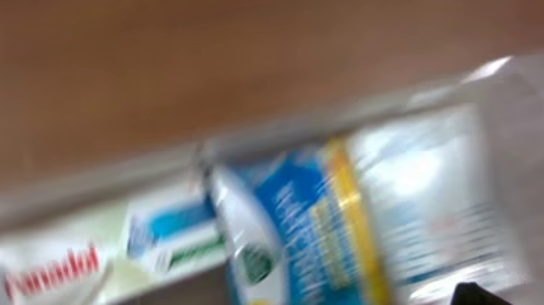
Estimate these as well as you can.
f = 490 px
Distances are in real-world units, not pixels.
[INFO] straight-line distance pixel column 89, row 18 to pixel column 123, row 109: 0.06 metres
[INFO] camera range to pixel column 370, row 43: 0.35 metres
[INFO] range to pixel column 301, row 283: 0.26 metres
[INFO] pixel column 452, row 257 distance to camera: 0.28 metres
